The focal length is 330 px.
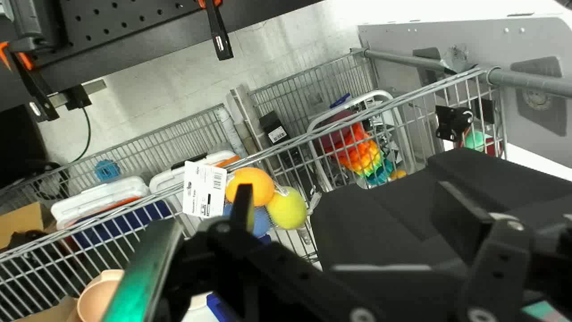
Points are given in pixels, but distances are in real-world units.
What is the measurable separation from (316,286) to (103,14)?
1.595ft

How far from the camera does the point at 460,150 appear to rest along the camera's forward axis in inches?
23.39

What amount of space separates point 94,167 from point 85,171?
0.04m

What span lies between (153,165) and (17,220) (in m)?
0.45

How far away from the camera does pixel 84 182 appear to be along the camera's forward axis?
132.4 centimetres

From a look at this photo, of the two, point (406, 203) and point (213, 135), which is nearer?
point (406, 203)

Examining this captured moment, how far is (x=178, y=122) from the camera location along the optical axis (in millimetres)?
1185

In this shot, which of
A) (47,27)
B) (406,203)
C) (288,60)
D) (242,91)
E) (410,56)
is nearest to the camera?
(47,27)

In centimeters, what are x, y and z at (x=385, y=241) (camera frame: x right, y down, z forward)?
(13.5, 10.9, 44.1)

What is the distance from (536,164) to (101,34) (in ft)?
2.61

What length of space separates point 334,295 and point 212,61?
1.24 metres

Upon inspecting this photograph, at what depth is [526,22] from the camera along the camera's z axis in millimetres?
493

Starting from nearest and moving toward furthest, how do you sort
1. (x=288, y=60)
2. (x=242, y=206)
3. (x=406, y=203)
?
(x=242, y=206), (x=406, y=203), (x=288, y=60)

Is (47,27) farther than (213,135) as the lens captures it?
No

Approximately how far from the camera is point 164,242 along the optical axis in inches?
4.07

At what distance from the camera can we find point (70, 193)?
133.2 centimetres

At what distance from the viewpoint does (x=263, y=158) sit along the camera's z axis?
23.07 inches

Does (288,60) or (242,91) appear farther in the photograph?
(288,60)

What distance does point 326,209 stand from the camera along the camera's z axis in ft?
1.93

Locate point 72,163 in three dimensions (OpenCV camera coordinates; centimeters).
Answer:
(-81.0, 0.9, 124.9)

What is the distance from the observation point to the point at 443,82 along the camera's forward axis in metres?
0.65

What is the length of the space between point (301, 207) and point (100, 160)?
1042 mm

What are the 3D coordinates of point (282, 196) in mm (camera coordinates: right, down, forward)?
(-6, 61, 561)
